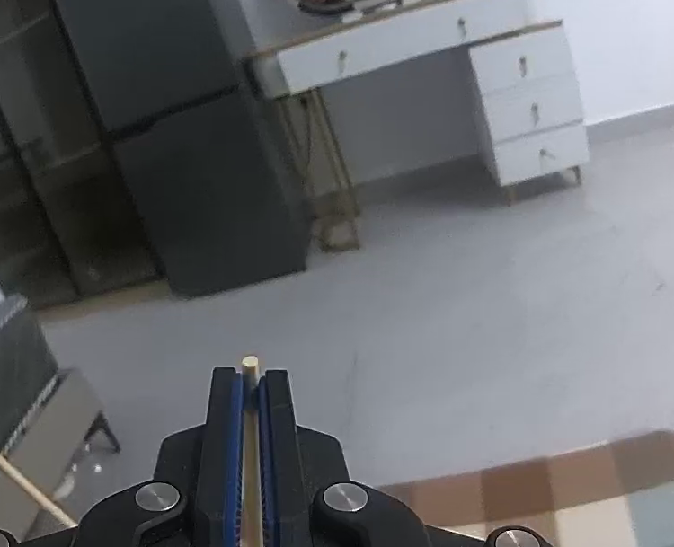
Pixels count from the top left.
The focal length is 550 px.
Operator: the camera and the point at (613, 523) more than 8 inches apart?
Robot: yes
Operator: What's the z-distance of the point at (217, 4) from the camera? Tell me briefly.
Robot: It's about 59.4 inches away.
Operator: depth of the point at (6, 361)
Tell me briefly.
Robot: Approximately 36.5 inches.
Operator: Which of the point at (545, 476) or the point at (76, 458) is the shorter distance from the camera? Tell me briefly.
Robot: That's the point at (545, 476).
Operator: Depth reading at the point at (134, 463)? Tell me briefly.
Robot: It's about 45.1 inches away.
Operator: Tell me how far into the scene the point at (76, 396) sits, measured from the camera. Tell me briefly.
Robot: It's 42.6 inches away.
